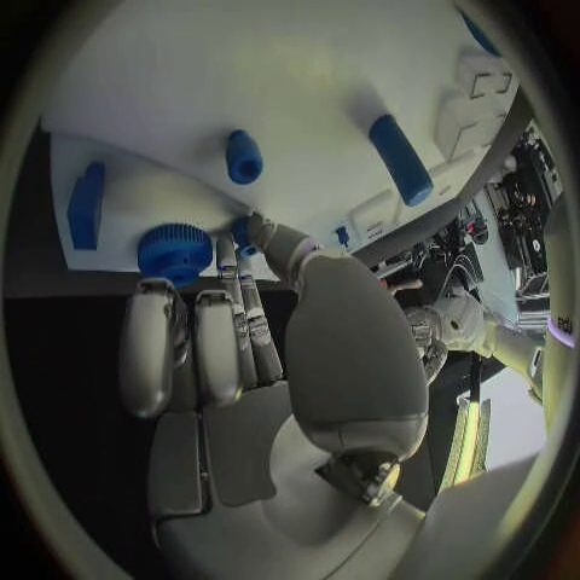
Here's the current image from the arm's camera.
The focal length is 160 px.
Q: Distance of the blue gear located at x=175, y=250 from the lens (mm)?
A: 97 millimetres.
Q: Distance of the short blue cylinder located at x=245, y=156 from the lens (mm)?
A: 50 millimetres.
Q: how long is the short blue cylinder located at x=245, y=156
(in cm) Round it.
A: Roughly 2 centimetres.
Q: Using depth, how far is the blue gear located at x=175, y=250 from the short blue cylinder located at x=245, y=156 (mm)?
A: 80 millimetres or so.
